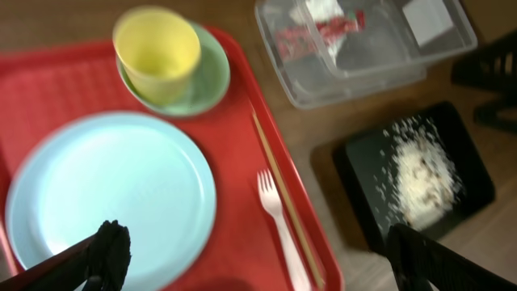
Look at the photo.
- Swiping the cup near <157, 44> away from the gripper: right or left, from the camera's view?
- Left
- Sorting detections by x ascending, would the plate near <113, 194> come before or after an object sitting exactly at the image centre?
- Before
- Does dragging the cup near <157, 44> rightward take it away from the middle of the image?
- No
